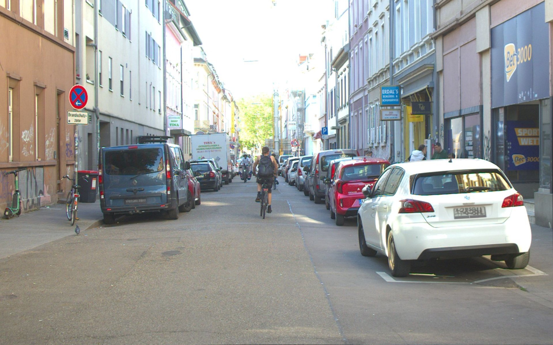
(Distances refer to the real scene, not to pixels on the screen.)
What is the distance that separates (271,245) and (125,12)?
29041 millimetres

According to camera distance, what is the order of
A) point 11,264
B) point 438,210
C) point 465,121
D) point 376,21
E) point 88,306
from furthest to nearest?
point 376,21
point 465,121
point 11,264
point 438,210
point 88,306

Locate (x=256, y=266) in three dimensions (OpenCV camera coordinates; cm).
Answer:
(-24, 131, 1340)

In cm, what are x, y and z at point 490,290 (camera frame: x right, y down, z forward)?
(255, 142, 1162)

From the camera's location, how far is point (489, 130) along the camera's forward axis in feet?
80.0

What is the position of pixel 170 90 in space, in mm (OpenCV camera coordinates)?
(-6743, -5024, 63548)

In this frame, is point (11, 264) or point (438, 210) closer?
point (438, 210)

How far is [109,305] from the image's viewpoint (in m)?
10.2

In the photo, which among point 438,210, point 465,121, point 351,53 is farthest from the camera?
point 351,53

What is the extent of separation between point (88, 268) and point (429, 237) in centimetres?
464

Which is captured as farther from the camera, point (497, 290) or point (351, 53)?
point (351, 53)

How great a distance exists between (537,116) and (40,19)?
13762 mm

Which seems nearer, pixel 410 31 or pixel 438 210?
pixel 438 210

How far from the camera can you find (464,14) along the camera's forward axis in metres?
27.3

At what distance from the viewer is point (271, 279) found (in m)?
12.1

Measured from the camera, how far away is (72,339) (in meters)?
8.36

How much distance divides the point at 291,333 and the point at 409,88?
29.6 meters

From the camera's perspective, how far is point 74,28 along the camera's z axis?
32139mm

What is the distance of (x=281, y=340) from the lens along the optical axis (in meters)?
8.21

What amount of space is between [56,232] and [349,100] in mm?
49700

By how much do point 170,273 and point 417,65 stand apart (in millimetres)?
24833

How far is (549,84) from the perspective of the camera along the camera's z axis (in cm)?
1903

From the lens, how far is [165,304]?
1018 cm
